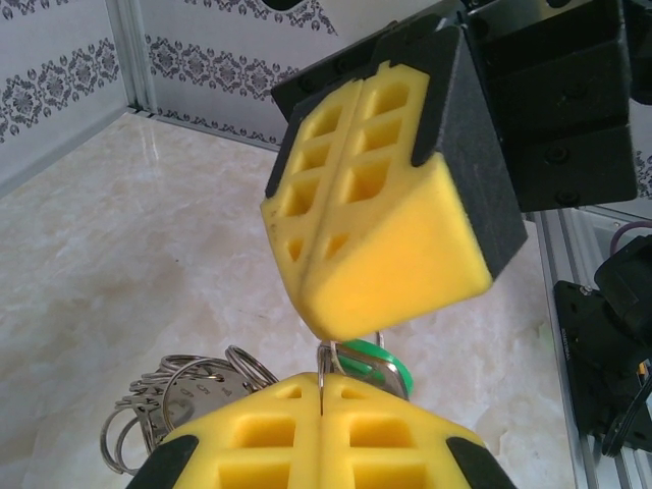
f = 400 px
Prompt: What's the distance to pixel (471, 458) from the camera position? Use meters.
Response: 0.058 m

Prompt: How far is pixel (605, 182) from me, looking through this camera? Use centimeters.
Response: 11.2 cm

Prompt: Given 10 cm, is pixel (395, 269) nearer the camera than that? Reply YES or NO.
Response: YES

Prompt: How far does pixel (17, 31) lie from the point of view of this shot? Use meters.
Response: 0.522 m

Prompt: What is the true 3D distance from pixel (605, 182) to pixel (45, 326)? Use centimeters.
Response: 46.3 cm

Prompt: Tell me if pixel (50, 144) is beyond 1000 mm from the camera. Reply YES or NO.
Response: NO

